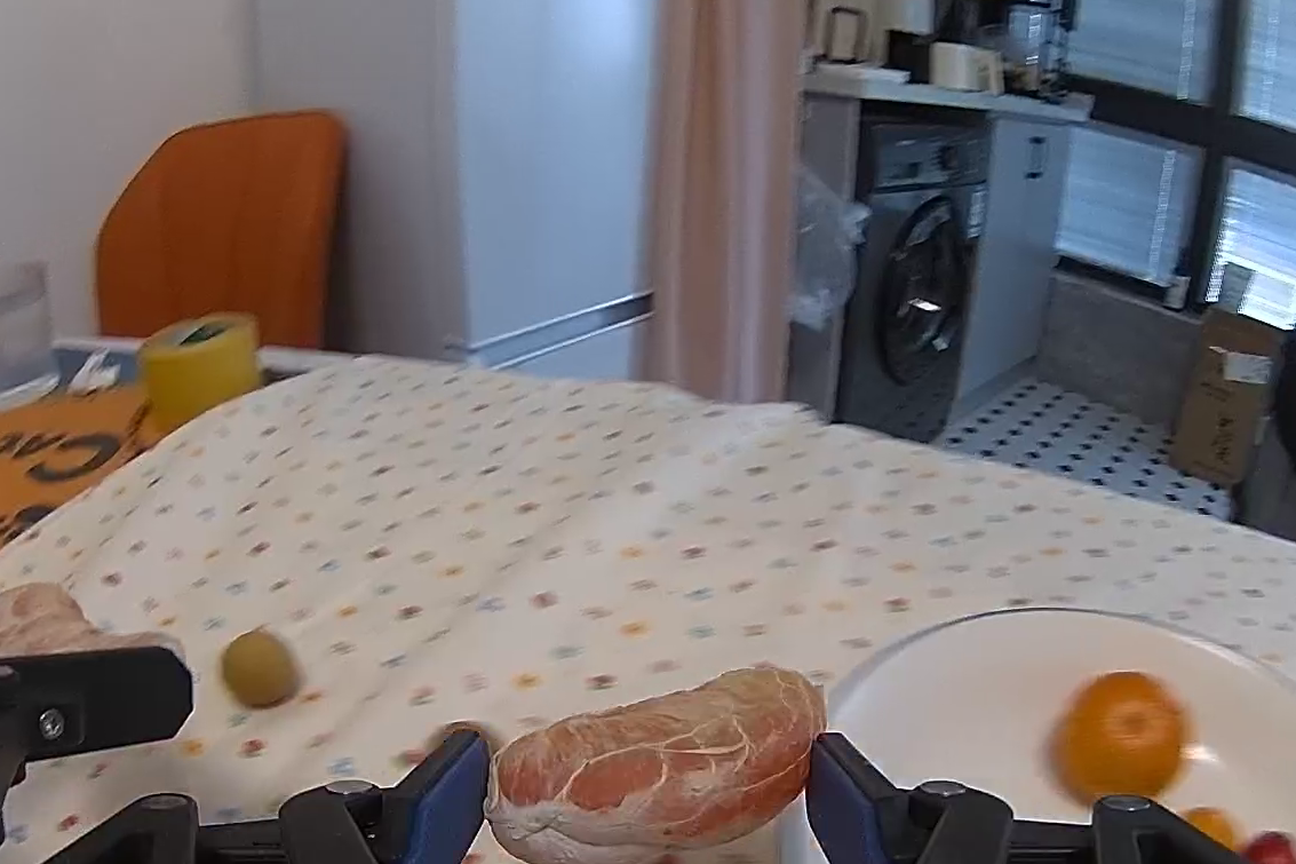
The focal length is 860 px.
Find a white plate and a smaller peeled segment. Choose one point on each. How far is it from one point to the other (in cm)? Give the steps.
White plate: pixel (967, 699), depth ~ 25.1 cm
Smaller peeled segment: pixel (617, 787), depth ~ 12.8 cm
Gap in the image plane ~ 10.4 cm
Depth gap = 25.1 - 12.8 = 12.3 cm
Straight-line distance = sqrt(gap in the image plane**2 + depth gap**2) = sqrt(10.4**2 + 12.3**2) = 16.1 cm
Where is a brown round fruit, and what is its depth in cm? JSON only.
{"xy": [255, 664], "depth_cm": 26.7}
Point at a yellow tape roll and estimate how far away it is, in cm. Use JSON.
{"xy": [198, 364], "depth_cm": 45.5}
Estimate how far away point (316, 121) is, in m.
0.95
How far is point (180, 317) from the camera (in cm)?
106.1
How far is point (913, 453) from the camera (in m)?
0.45
